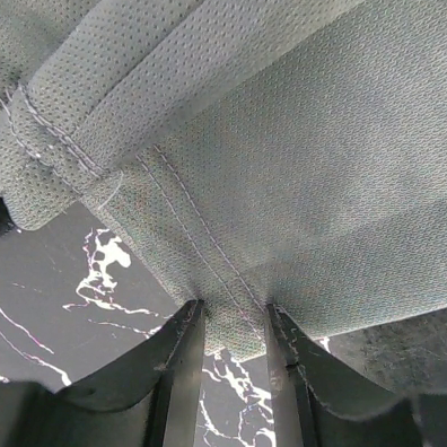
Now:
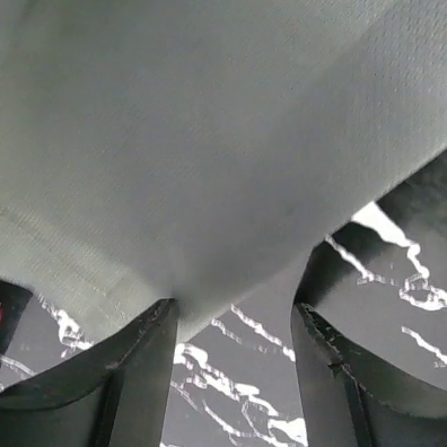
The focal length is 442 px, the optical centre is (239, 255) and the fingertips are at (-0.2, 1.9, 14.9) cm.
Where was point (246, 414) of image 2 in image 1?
[242, 417]
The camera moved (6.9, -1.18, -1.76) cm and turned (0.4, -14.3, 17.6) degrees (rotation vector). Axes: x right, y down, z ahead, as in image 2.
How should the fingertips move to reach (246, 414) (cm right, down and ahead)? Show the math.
In image 1: (242, 417)
Lens distortion: small
With the camera's turn undone = (242, 417) rotated by (-0.4, 14.3, -17.6) degrees = (406, 402)
Disparity in x = 406 - 246 = 160 px
Pixels from centre = 406 - 239 = 167 px
Depth = (focal length * move right - pixels from centre * move ahead) / disparity = (442 * 6.9 - 167 * (-1.76)) / 160 = (3049.8 - (-293.92)) / 160 = 3343.72 / 160 = 20.9 cm
Right of the camera = (x - centre x) * depth / focal length = (246 - 239) * 20.9 / 442 = 0.3 cm
Down from the camera = (y - centre y) * depth / focal length = (414 - 255) * 20.9 / 442 = 7.5 cm
From the fingertips = (right, down, depth) - fingertips = (0.3, 7.5, 20.9) - (-0.2, 1.9, 14.9) = (0.5, 5.6, 6.0) cm
Between the fingers? no
